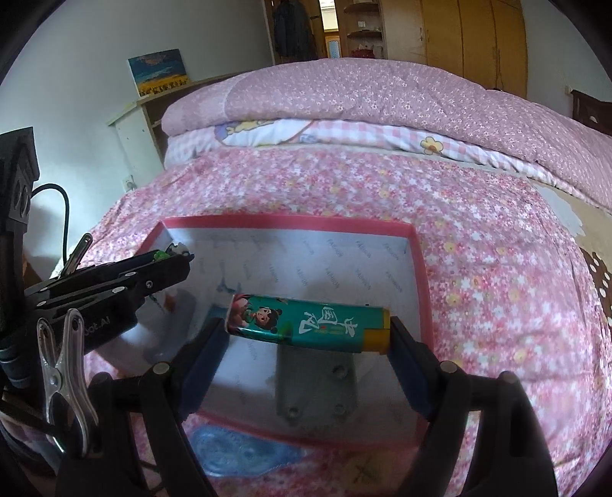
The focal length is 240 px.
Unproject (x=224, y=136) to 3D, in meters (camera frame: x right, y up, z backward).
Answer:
(-0.212, 0.312, -0.526)

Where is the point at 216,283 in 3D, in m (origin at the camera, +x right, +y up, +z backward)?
(-0.084, -0.025, -0.210)

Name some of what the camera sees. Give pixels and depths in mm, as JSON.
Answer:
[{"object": "box", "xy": [290, 221], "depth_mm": 221}, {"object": "teal lighter", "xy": [306, 325], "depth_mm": 101}]

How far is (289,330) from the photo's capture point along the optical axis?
0.101 m

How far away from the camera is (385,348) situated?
0.094 metres

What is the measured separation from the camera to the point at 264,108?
0.446m

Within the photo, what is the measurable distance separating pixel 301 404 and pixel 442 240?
207mm

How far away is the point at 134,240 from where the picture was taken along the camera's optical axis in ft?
0.907

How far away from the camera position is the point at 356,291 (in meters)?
0.189

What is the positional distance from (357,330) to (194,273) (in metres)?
0.185

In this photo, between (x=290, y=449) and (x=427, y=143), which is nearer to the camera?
(x=290, y=449)

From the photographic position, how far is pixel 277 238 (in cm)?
23.4

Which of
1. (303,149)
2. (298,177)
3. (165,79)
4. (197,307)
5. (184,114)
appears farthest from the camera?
(165,79)

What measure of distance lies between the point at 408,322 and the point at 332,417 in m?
0.096

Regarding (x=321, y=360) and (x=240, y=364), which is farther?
(x=240, y=364)

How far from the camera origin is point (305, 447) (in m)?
0.109

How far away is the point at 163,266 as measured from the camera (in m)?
0.130

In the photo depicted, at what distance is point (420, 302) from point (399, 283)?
3.6 centimetres
